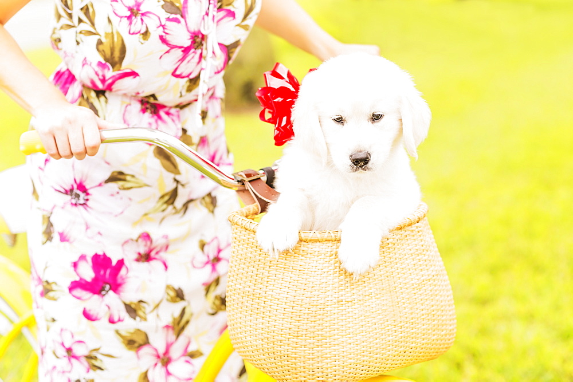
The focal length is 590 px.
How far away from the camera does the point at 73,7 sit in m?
1.55

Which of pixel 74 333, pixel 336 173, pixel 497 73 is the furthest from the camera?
pixel 497 73

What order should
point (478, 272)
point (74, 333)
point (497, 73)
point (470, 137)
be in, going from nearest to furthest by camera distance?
point (74, 333) < point (478, 272) < point (470, 137) < point (497, 73)

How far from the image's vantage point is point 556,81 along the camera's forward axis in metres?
10.1

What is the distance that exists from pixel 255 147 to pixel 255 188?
577cm

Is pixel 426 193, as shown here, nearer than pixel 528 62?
Yes

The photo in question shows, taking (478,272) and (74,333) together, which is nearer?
(74,333)

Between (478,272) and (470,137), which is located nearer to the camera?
(478,272)

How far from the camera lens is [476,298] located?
3682 mm

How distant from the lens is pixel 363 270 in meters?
1.23

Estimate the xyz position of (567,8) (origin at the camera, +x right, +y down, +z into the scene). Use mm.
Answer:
(8182, -5305, 17078)

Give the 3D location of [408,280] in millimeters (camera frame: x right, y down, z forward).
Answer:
(275, 202, 1324)

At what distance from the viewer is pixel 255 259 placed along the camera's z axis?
132 cm

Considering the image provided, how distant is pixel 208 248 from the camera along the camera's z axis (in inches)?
74.3

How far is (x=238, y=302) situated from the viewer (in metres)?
1.37

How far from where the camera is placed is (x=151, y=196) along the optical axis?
1.75 m

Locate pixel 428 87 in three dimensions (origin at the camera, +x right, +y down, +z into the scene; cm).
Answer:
(245, -179, 1013)

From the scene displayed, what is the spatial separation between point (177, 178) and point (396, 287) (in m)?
0.78

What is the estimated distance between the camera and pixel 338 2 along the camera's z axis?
17.0 meters

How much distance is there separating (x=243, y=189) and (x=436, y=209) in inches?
147

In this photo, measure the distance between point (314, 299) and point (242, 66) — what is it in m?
8.29

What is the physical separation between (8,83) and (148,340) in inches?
35.3

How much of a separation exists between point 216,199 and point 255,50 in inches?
301
